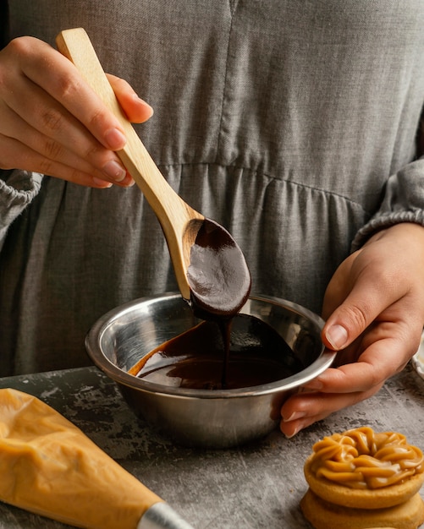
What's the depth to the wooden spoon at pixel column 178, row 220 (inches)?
28.6 in
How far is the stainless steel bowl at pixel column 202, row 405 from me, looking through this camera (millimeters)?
664 mm
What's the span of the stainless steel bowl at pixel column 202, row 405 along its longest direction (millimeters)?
157 mm
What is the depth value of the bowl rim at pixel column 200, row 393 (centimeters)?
65.7 cm
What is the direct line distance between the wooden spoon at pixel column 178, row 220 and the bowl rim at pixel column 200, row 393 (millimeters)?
132 mm
